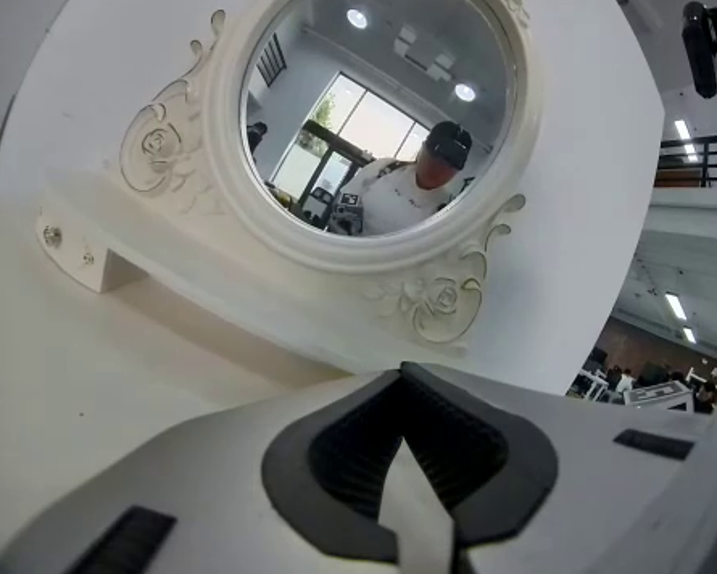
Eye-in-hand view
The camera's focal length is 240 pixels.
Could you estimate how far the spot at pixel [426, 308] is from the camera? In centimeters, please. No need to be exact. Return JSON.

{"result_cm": 39}

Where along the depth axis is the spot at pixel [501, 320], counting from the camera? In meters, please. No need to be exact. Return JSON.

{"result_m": 0.44}

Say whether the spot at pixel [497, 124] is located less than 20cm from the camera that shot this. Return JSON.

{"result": false}

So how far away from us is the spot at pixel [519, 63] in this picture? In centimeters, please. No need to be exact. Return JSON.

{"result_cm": 27}

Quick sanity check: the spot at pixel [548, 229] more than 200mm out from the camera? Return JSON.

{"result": true}

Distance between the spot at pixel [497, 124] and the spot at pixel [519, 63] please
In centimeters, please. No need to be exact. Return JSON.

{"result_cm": 15}

